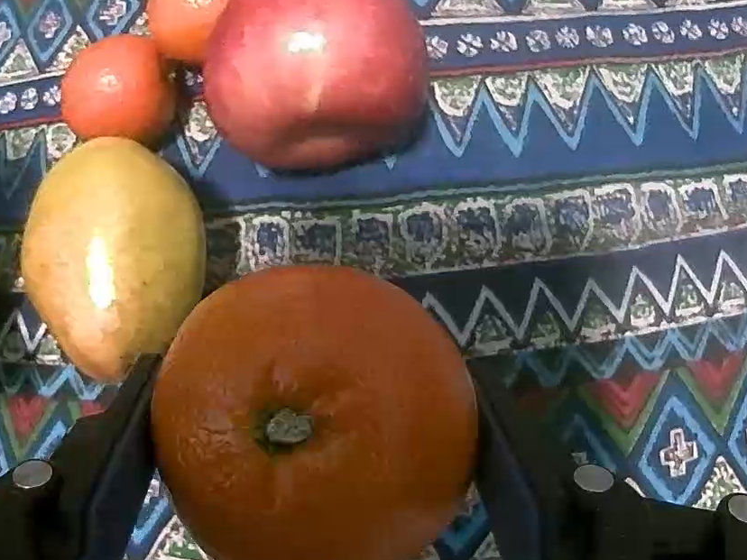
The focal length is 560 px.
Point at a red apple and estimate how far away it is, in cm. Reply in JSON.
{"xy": [318, 45], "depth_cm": 14.6}
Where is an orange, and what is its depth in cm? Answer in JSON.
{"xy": [313, 408], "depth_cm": 7.8}
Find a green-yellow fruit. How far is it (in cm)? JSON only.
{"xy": [112, 252], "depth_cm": 14.3}
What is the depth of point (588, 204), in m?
0.181
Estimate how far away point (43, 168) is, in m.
0.225
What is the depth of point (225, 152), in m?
0.215
